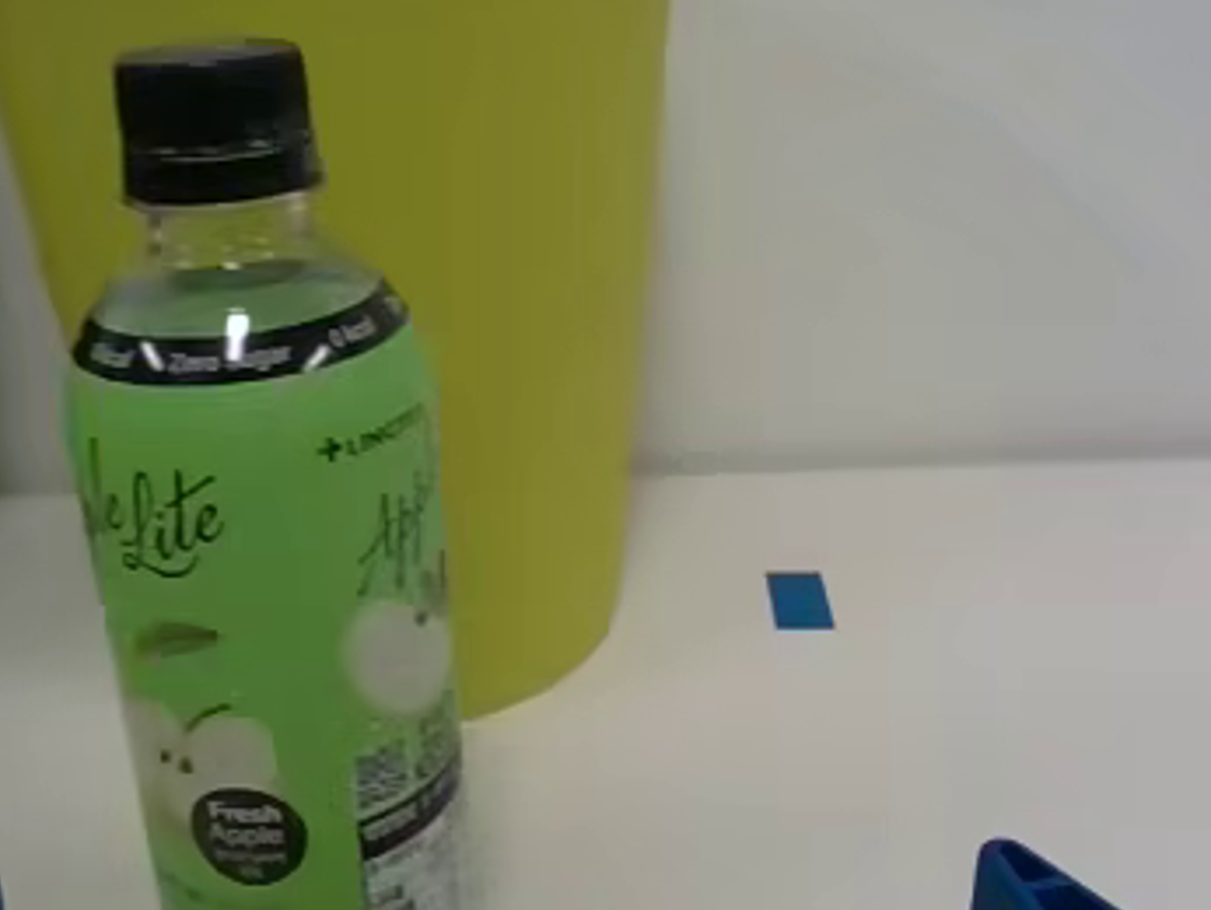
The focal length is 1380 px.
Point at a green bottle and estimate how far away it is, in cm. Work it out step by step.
Pixel: (253, 460)
Endpoints: (107, 606), (441, 565)
Size in pixels = √((441 - 107)² + (606 - 565)²) = 337 px
Physical size ≈ 5.7 cm
Depth = focal length × physical size / size in pixels = 1380 × 5.7 / 337 = 23.3 cm
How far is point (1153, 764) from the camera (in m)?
0.375
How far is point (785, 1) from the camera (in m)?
0.487
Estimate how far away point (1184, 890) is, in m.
0.330
